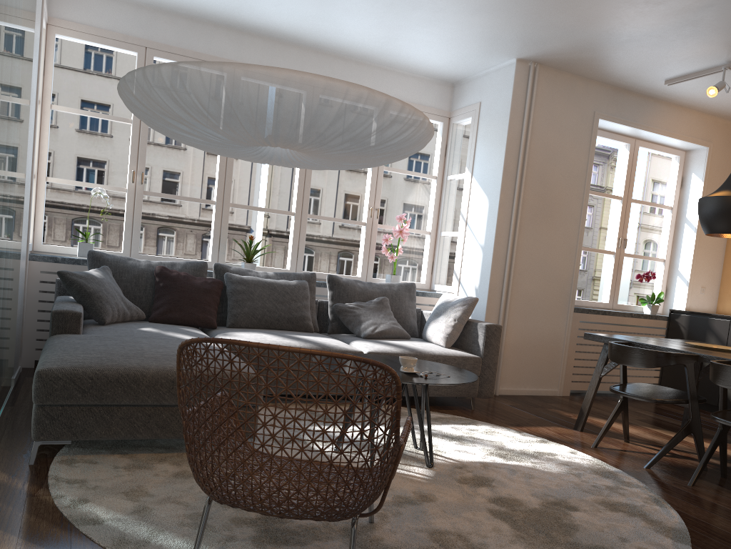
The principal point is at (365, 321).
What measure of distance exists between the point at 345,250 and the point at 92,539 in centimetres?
5338

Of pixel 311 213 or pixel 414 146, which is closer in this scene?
pixel 414 146

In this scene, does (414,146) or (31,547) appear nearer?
(31,547)

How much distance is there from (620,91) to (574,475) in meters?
3.90

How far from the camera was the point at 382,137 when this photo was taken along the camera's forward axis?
2.69m

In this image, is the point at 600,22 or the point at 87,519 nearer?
the point at 87,519

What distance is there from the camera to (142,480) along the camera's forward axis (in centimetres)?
254

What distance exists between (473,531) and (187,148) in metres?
59.0

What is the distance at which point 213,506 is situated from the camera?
7.73 ft

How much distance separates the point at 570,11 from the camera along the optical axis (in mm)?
4192

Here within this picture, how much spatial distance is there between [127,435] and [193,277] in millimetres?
1968

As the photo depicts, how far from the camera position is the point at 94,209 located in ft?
185

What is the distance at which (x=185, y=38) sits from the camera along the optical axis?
4.99 metres

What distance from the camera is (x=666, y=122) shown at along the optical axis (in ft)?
19.4

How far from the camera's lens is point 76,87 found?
5523cm

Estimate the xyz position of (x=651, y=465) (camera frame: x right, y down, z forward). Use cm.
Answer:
(162, 81, 358)

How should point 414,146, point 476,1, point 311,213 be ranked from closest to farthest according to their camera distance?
point 414,146 < point 476,1 < point 311,213

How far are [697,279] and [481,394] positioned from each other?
311 centimetres

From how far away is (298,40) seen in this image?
17.3 feet

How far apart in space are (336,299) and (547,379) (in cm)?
210

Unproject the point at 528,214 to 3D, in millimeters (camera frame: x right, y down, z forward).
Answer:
(1393, -914, 5389)

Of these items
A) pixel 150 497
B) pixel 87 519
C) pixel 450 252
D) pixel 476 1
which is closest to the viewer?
pixel 87 519

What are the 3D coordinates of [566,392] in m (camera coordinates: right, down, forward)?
(1.84, 0.64, 5.78)
